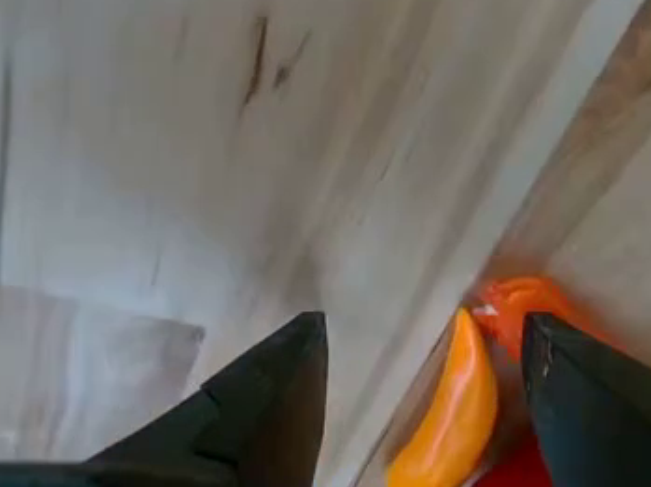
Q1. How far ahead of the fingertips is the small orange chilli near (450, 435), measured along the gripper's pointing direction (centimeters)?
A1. 0.6 cm

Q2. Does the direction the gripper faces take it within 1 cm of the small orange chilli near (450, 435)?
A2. no

